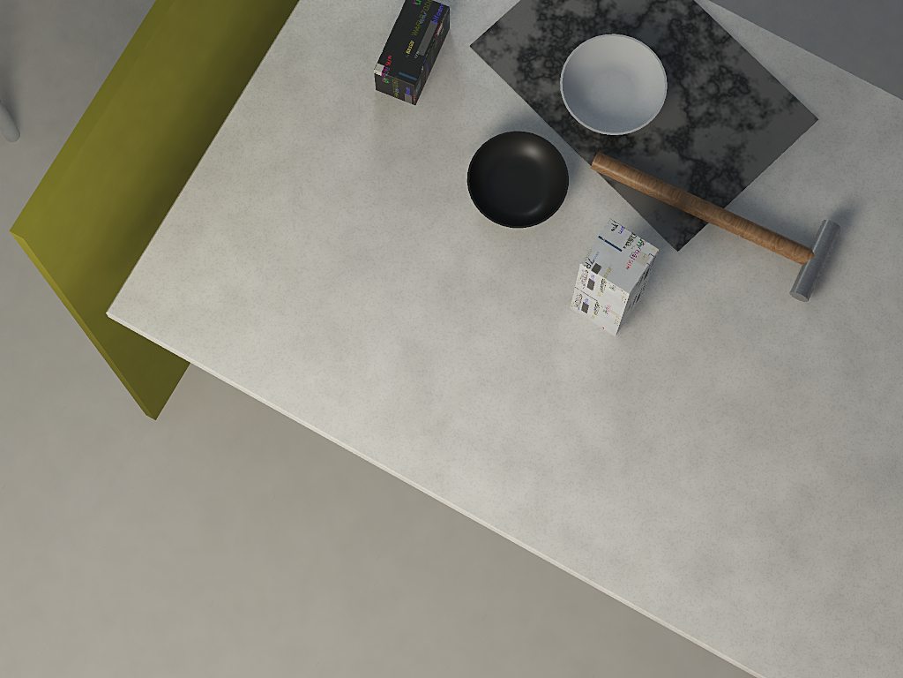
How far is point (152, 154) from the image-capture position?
8.891 ft

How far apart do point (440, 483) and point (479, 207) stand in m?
0.37

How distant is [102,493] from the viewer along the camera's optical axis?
136.04 inches

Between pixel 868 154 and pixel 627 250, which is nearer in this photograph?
pixel 627 250

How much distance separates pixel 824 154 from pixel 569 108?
0.35 meters

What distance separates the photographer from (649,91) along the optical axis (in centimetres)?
274.6

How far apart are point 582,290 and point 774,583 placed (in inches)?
17.71

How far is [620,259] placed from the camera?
247.8 cm

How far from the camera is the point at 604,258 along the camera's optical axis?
247.8 cm

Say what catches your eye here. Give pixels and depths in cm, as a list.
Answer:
- bowl (613, 84): 275.5 cm
- box (412, 49): 269.3 cm

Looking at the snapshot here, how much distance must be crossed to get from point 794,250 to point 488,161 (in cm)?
42.4

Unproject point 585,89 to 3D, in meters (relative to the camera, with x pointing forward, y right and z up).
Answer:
(2.753, 0.183, 0.338)

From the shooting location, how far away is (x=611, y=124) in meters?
2.74

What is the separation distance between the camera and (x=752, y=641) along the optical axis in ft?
8.48

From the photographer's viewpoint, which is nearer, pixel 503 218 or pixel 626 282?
pixel 626 282

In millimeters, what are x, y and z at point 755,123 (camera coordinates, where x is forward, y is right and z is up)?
(2746, 412, 292)

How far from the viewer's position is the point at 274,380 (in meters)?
2.67

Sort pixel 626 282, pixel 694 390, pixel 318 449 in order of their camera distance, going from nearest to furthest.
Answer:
pixel 626 282, pixel 694 390, pixel 318 449
